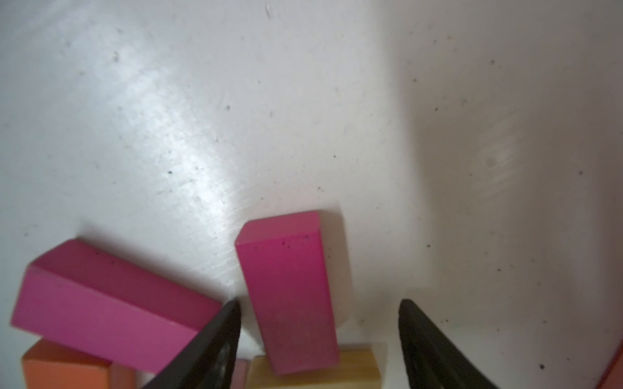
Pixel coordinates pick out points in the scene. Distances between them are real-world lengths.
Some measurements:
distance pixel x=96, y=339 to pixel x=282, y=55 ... 11.7 cm.
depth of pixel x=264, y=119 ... 7.6 cm.
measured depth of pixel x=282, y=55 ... 7.0 cm.
